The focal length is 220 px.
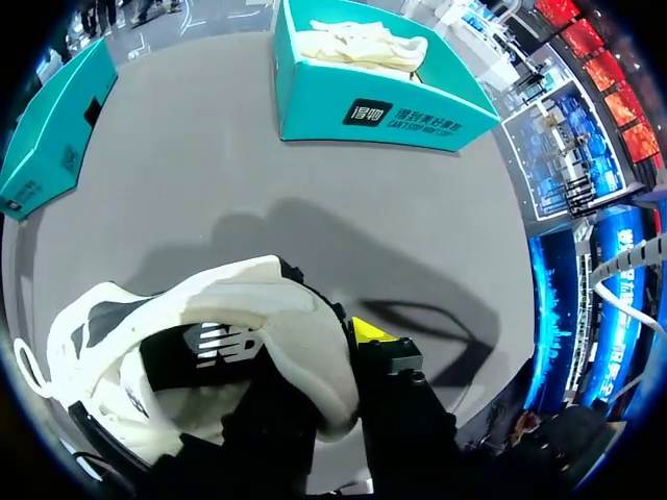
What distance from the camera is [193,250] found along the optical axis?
0.754 feet

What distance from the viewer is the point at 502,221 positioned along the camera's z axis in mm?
435

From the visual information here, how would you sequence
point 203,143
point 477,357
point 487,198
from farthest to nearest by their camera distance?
point 487,198, point 477,357, point 203,143

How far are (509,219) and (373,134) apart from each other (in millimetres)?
426

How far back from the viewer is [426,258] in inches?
13.06

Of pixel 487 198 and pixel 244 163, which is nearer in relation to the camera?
pixel 244 163

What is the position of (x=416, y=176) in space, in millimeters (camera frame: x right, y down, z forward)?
(136, -110, 358)

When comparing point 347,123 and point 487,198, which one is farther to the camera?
point 487,198

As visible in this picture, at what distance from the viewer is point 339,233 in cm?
29.3

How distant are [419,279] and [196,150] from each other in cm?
38.3

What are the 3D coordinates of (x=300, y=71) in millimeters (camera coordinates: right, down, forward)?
(-37, -167, 171)

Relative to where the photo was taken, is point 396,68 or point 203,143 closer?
point 203,143

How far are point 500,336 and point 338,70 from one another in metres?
0.576

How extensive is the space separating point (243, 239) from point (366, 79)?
0.235 m

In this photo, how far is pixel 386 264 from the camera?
0.307 meters

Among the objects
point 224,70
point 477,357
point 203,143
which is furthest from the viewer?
point 477,357

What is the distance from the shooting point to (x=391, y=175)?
0.340 meters

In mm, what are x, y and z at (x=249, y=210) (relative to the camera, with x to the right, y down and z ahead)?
(-111, -36, 261)

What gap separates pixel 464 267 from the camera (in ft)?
1.174

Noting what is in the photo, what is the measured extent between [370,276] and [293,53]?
11.41 inches

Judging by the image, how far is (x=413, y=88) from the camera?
0.213m

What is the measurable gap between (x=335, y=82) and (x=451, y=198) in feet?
0.985

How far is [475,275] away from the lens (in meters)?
0.366
